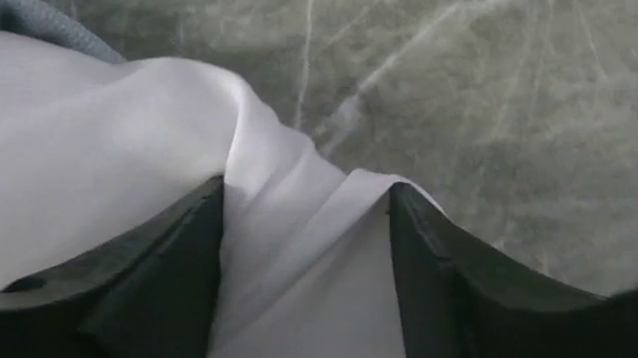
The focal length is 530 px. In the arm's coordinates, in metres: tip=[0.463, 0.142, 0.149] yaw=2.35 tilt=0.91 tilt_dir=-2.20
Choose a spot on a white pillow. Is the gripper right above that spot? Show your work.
White pillow: pixel (31, 148)
Spot straight below the gripper: (312, 190)
Error right in the picture ≈ -0.081 m
Error up in the picture ≈ 0.013 m
Picture right, in the arm's axes = (cos(yaw), sin(yaw)) = (cos(2.35), sin(2.35)) = (-0.703, 0.711)
Picture up, in the arm's axes = (-sin(yaw), cos(yaw)) = (-0.711, -0.703)
Move = error right · picture right + error up · picture up = -0.081 · (-0.703, 0.711) + 0.013 · (-0.711, -0.703) = (0.048, -0.067) m
New position = tip + move = (0.463, 0.142) + (0.048, -0.067) = (0.511, 0.075) m
Length of the move = √(0.048² + (-0.067)²) = 0.082 m
Lined up (within 0.02 m)? 0.082 ≥ 0.02, so no
